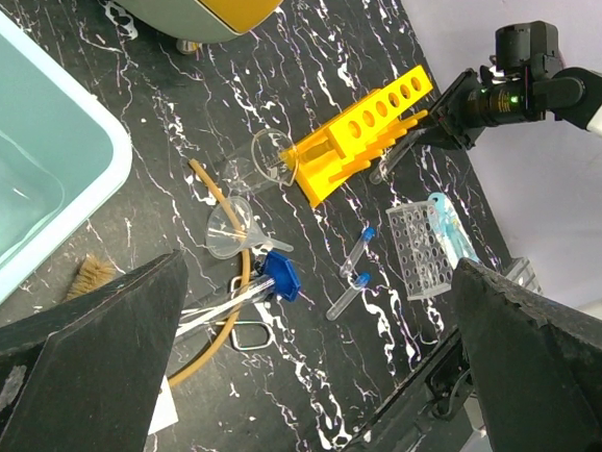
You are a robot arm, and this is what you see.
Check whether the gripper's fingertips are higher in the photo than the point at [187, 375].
Yes
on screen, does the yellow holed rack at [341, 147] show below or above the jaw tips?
Above
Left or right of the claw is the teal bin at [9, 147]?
Left
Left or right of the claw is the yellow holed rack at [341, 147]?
Right
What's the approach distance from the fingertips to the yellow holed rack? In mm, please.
Roughly 281 millimeters
